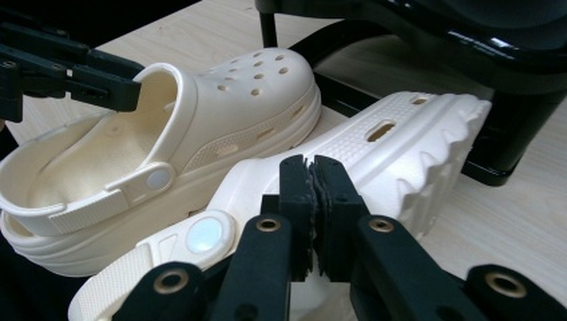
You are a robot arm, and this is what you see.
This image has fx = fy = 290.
What's the distance to the surface at 170,194 from the camera position? -> Approximately 206 mm.
Tell me whether the surface at 46,292 is closer to the camera than the surface at 110,202. True or false? -> False.
Work out how much farther the surface at 228,35 lies from the camera than the surface at 150,198 does. -> Approximately 245 mm.
From where this photo was taken, how far away is the surface at 273,153? -> Approximately 256 mm.
What is the distance between the camera and the surface at 332,18? -> Approximately 237 mm.
Estimate the true distance between the surface at 46,292 and the surface at 170,194. -> Approximately 130 mm.
Give an estimate of the distance between the surface at 228,35 and the surface at 150,198. -> Approximately 326 mm.
